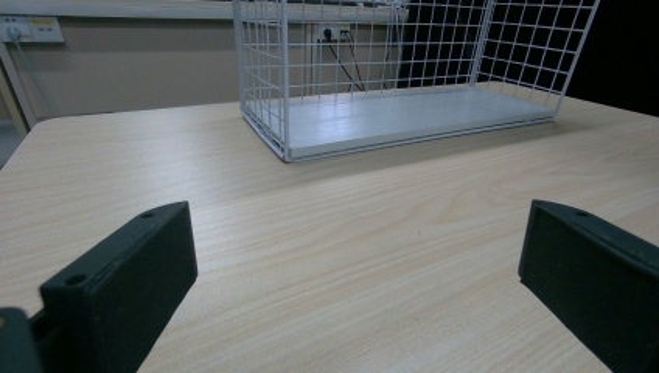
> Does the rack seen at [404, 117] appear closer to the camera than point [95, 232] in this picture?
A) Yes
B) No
B) No
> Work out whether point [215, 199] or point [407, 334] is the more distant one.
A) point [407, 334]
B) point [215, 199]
B) point [215, 199]
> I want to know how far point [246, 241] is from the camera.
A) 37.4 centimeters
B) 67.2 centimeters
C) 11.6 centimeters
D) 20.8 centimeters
D) 20.8 centimeters
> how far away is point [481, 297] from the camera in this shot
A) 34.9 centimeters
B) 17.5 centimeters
B) 17.5 centimeters
